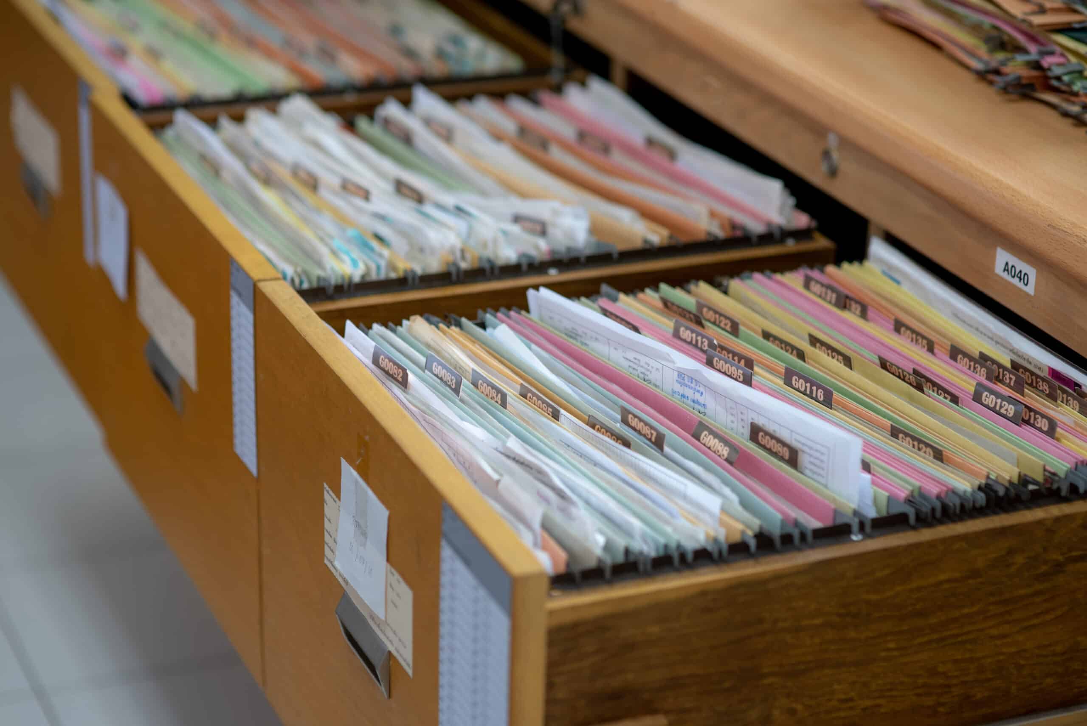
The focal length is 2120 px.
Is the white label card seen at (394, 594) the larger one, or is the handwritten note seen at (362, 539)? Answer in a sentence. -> Of the white label card seen at (394, 594) and the handwritten note seen at (362, 539), the bigger one in real life is the white label card.
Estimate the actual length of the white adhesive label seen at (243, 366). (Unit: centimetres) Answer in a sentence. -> End to end, the white adhesive label seen at (243, 366) spans about 17 cm.
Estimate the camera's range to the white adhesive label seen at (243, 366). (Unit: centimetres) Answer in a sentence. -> The distance from the camera to the white adhesive label seen at (243, 366) is 169 cm.
